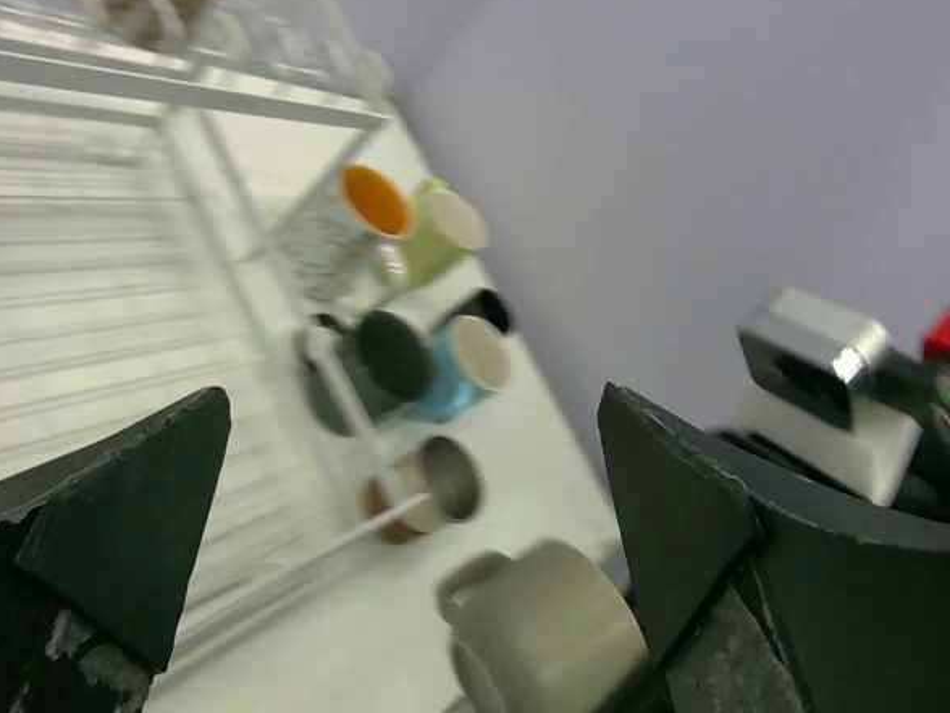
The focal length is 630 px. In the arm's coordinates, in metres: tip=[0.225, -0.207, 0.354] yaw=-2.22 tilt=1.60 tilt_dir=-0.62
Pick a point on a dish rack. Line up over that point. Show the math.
Dish rack: pixel (104, 277)
Where the gripper would land: below the picture
Offset right in the picture ~ -0.063 m
Offset up in the picture ~ 0.293 m
Picture right, in the arm's axes = (cos(yaw), sin(yaw)) = (cos(-2.22), sin(-2.22)) = (-0.605, -0.797)
Picture up, in the arm's axes = (-sin(yaw), cos(yaw)) = (0.797, -0.605)
Move = offset right * picture right + offset up * picture up = -0.063 * (-0.605, -0.797) + 0.293 * (0.797, -0.605) = (0.272, -0.127) m
New position = tip + move = (0.225, -0.207) + (0.272, -0.127) = (0.497, -0.334) m
Distance to move = sqrt(0.272**2 + (-0.127)**2) = 0.300 m
Lined up to begin with (within 0.02 m)? 0.300 >= 0.02, so no
